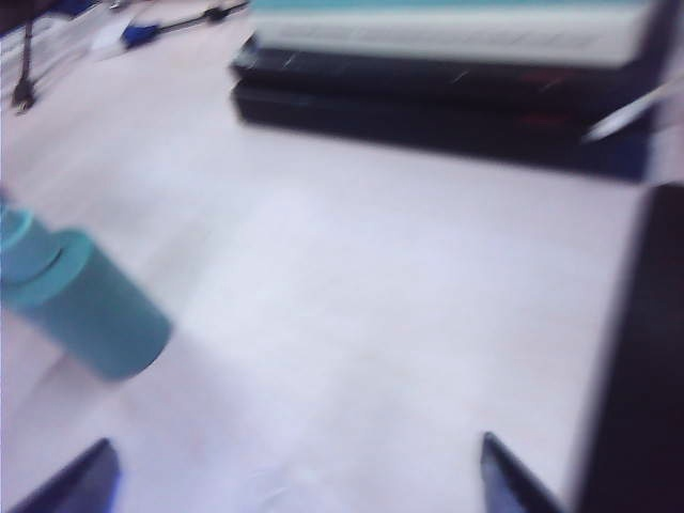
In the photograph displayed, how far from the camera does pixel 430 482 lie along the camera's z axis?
0.187 meters

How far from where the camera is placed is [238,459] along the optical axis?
21.1 centimetres

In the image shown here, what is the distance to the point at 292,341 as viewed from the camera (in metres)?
0.246

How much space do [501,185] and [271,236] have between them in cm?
14.0

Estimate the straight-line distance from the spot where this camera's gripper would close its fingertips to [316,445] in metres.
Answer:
0.120

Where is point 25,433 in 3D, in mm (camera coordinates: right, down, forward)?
(-163, 90, 246)

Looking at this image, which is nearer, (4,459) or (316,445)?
(316,445)

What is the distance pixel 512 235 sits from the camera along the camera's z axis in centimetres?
25.7

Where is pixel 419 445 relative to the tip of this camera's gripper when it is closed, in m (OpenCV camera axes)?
(0.038, 0.040, 0.102)

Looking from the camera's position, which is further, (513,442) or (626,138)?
(626,138)

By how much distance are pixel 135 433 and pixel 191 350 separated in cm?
4.6

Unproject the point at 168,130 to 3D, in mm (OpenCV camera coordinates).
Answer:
(-154, -106, 417)

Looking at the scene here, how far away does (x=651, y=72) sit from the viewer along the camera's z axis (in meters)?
0.239

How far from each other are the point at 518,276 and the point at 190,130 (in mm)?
297

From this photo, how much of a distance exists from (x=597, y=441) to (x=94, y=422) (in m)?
0.226

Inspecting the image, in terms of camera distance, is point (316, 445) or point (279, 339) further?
point (279, 339)

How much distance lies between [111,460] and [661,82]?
270 millimetres

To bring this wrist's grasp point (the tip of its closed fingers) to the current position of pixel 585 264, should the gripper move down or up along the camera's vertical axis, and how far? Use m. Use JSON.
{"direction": "up", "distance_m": 0.033}

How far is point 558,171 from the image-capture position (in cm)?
27.7

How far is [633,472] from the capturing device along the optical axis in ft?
0.561

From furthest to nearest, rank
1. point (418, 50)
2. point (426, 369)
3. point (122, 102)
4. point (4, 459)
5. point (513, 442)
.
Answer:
point (122, 102) → point (418, 50) → point (4, 459) → point (426, 369) → point (513, 442)

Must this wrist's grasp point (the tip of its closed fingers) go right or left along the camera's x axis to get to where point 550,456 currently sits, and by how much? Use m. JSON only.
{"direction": "right", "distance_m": 0.085}

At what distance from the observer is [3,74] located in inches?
22.48

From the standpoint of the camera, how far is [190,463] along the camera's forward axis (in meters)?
0.215

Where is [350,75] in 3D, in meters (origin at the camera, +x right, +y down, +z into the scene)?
(0.001, -0.116, 0.315)

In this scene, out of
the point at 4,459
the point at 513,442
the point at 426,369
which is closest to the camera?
the point at 513,442
